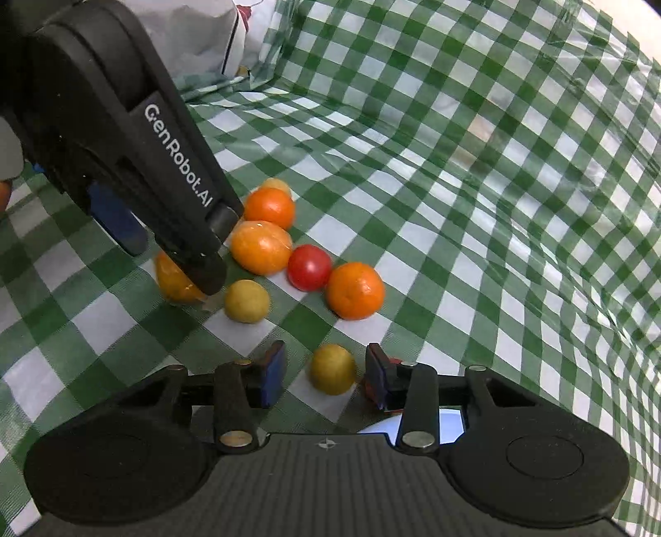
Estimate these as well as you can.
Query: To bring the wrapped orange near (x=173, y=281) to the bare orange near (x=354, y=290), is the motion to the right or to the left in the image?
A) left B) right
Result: B
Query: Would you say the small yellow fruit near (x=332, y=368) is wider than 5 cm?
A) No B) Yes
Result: A
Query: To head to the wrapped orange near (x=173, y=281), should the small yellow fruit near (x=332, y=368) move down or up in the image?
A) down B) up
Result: B
